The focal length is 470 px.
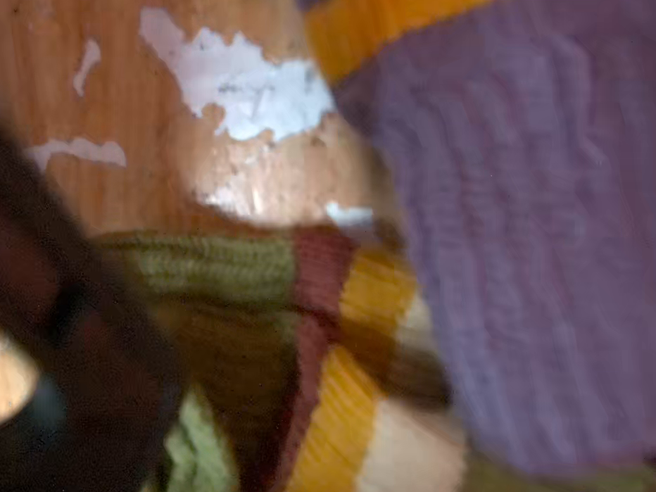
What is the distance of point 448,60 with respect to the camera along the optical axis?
62 mm

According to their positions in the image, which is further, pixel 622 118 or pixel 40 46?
pixel 40 46

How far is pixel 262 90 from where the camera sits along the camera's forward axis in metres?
0.08

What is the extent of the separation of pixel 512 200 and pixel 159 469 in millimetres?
62

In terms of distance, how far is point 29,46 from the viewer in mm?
82

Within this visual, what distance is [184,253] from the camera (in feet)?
0.26

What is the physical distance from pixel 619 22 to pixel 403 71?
20mm

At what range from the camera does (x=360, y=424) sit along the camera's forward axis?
0.232ft

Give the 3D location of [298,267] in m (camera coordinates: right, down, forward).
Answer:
(-0.006, 0.003, 0.079)

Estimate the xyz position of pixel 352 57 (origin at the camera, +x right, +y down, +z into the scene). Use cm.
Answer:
(0.3, -2.3, 6.5)

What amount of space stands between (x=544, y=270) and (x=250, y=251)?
0.04 metres

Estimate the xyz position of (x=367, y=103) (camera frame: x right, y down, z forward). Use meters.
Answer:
(0.004, -0.018, 0.066)

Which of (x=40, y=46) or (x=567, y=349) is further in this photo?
(x=40, y=46)

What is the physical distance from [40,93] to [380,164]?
68 millimetres

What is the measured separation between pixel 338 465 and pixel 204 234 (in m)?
0.04

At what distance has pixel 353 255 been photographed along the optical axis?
79mm

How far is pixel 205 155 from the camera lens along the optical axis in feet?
0.27

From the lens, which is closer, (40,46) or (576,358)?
(576,358)

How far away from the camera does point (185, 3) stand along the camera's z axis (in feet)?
0.25

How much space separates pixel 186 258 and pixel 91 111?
3.5 cm

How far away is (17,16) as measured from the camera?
8.0cm
